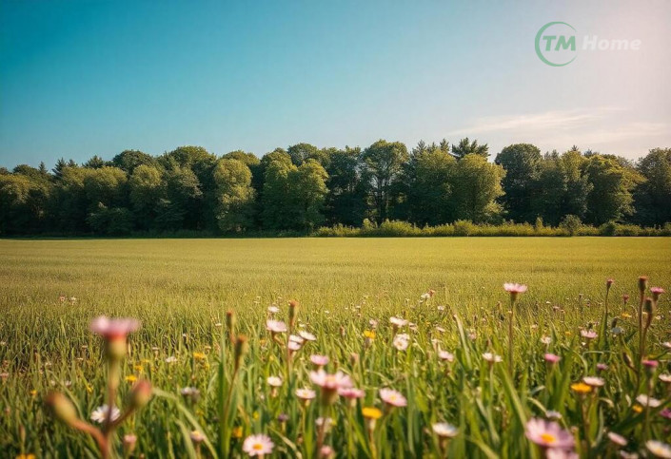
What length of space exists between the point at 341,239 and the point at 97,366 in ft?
125

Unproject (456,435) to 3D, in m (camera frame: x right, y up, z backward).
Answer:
(0.38, -0.65, -1.09)

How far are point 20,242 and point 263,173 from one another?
144 ft

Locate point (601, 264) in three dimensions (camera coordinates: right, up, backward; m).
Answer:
(9.09, -1.21, -11.83)

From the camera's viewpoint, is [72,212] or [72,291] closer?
[72,291]

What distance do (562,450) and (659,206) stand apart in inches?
3328

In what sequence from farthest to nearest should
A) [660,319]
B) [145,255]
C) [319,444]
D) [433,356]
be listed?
[145,255] > [660,319] > [433,356] > [319,444]

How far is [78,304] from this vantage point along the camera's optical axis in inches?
231

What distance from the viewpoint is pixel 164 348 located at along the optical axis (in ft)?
13.0

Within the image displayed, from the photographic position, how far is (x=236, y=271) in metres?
11.8

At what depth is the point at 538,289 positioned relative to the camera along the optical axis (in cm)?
662

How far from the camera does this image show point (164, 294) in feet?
23.0

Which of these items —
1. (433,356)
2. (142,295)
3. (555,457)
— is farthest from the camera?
(142,295)

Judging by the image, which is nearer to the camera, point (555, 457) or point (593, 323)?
point (555, 457)

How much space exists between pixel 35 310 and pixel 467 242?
28.7 metres

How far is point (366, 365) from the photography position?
2258mm

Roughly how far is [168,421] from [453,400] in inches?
54.1

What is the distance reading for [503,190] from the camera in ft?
225

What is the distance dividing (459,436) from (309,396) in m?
0.54

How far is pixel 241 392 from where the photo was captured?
1.50 meters

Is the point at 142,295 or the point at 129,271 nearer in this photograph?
the point at 142,295

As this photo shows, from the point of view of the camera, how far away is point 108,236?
64.9 metres

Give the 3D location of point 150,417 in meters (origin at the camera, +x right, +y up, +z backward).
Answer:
(-0.85, -0.87, -1.59)
